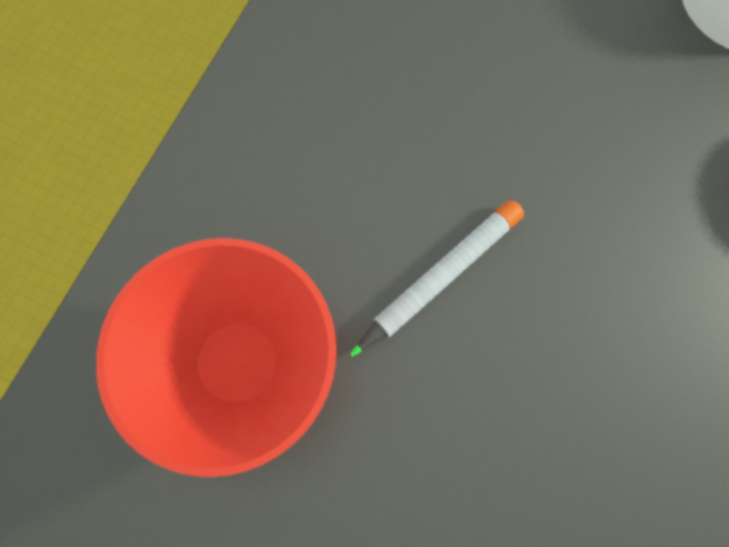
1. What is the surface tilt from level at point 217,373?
0°
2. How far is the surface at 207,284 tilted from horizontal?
59°
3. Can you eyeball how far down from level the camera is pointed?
75°
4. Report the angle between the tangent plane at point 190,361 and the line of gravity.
35°
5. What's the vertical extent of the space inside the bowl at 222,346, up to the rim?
5.0 cm
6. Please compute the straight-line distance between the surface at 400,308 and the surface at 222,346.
9.9 cm
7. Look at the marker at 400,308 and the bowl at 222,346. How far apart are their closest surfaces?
2.9 cm
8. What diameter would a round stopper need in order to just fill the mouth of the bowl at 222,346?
10.2 cm
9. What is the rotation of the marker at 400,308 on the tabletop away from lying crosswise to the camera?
42°
